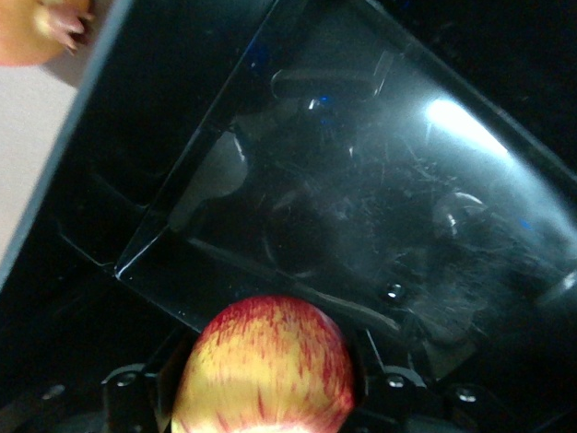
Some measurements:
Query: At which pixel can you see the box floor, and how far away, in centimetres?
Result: 363,205, 20.1 centimeters
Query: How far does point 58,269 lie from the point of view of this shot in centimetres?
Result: 15.7 centimeters, roughly.
